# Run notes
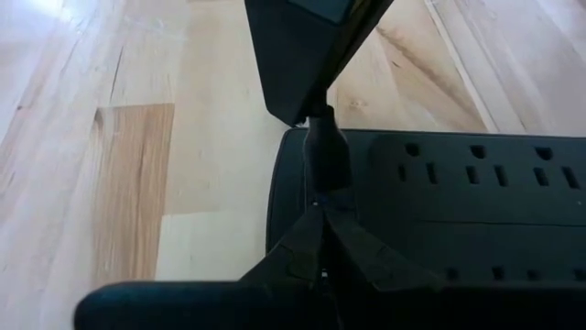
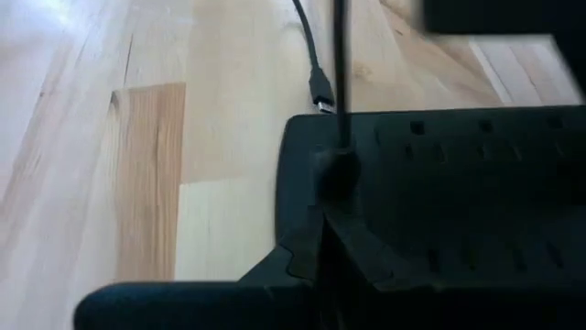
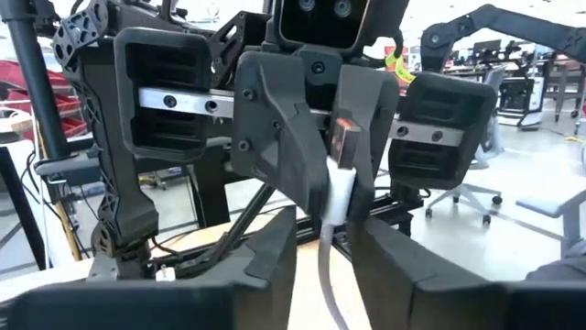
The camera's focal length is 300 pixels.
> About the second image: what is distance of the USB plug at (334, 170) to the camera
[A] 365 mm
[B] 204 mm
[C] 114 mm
C
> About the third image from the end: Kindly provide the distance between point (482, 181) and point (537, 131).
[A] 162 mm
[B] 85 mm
B
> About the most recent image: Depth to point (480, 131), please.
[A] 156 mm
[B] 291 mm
A
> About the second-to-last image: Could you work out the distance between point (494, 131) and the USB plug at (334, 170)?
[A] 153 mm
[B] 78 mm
B
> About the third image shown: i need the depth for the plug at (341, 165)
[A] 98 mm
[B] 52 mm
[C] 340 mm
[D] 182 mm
A
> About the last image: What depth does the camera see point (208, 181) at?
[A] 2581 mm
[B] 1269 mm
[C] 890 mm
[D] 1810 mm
C
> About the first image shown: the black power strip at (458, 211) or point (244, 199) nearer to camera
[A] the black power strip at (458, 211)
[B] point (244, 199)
A
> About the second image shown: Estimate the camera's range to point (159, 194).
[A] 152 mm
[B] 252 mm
A
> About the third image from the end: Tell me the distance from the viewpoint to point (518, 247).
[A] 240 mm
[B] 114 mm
B
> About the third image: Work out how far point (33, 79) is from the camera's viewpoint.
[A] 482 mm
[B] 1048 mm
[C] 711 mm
C
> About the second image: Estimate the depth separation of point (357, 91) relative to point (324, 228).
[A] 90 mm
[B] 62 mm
A
